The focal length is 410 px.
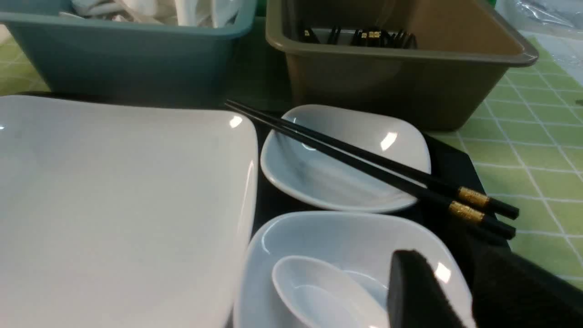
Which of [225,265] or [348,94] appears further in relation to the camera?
[348,94]

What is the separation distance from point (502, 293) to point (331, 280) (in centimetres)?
18.7

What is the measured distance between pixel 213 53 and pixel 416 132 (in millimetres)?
187

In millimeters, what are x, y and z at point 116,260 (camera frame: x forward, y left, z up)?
(266, 118, -57)

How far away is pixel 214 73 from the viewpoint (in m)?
0.380

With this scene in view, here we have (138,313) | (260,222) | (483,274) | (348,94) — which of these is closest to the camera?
(483,274)

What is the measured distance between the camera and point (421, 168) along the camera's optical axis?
0.330 m

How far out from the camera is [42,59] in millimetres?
360

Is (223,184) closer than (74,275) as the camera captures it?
No

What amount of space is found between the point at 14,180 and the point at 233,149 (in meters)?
0.165

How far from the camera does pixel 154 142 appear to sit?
0.352 m

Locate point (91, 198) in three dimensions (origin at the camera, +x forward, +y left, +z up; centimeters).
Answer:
(30.5, 15.3, -2.0)

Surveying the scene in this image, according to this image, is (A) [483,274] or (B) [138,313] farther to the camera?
(B) [138,313]

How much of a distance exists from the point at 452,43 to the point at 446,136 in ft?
0.481

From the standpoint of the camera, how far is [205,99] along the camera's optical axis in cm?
40.6

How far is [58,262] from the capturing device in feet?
0.861

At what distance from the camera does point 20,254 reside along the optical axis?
0.264 m

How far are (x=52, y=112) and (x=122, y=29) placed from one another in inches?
4.02

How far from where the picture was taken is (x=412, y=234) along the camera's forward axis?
264 millimetres

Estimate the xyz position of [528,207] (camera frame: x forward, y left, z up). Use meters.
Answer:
(0.338, -0.186, -0.029)

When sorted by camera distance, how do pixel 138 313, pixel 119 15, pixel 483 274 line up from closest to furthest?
1. pixel 483 274
2. pixel 138 313
3. pixel 119 15

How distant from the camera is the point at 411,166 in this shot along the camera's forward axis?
33.6 centimetres

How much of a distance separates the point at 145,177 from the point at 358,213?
0.557 feet
